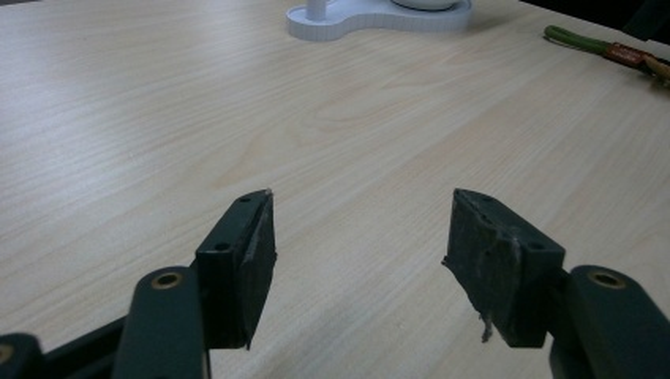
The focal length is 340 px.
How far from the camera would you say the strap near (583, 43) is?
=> 36.9 cm
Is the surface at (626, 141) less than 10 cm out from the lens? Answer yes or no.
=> No
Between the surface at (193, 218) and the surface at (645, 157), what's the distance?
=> 29.8 cm
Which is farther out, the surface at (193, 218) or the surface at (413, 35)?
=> The surface at (413, 35)
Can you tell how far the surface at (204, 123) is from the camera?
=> 22.3 cm
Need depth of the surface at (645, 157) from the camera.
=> 23.8 cm
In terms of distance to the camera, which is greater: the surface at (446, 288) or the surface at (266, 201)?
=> The surface at (446, 288)
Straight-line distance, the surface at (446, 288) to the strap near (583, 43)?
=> 37.1 cm
